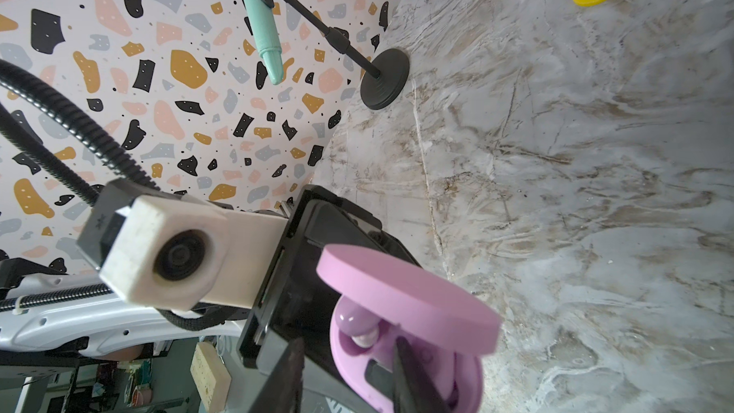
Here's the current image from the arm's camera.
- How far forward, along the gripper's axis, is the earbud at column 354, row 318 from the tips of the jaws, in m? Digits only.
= 0.013
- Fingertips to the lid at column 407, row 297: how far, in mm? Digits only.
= 39
